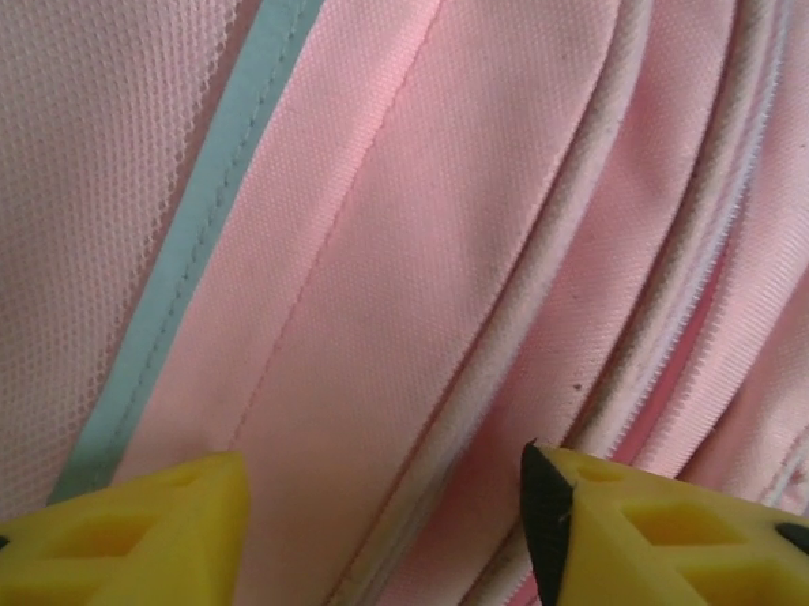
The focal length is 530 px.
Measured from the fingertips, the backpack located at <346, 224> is 4.5 centimetres away.
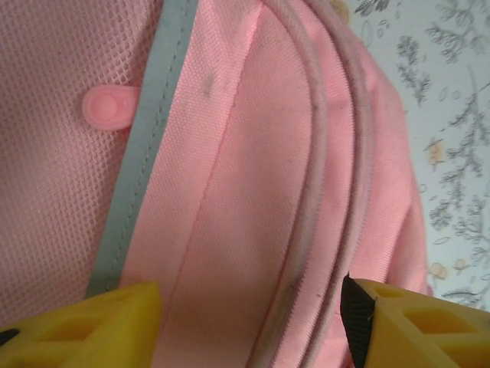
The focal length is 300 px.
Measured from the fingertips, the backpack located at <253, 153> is 4.4 centimetres away.
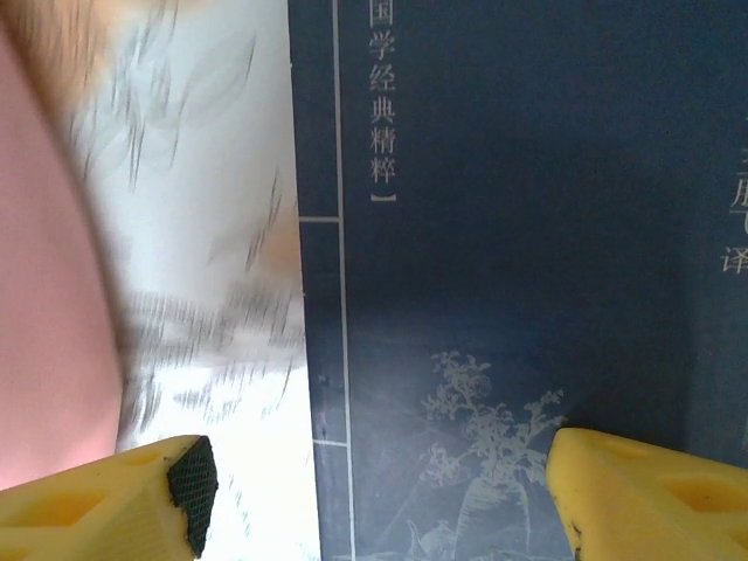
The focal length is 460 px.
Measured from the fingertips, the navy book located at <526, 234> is 5.2 centimetres away.
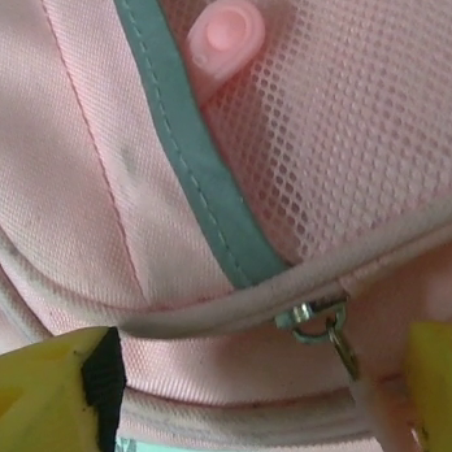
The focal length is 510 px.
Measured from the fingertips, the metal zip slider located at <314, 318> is 2.0 centimetres away.
